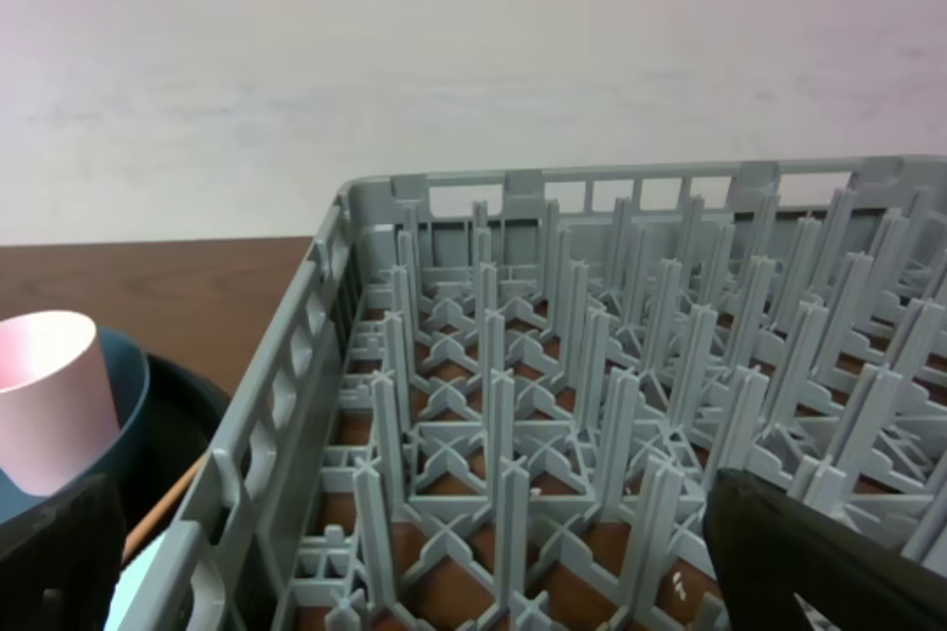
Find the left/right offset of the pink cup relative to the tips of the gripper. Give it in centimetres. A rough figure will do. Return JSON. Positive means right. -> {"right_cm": -19}
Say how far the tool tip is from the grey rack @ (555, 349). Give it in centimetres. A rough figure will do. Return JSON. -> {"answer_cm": 33}
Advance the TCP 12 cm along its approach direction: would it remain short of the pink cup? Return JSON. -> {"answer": true}
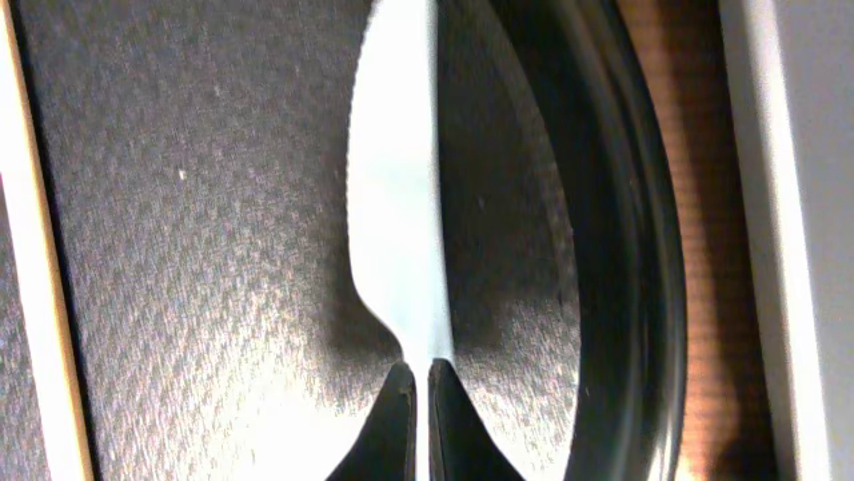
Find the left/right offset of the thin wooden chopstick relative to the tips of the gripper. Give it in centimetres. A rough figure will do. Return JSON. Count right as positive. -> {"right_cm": -10}
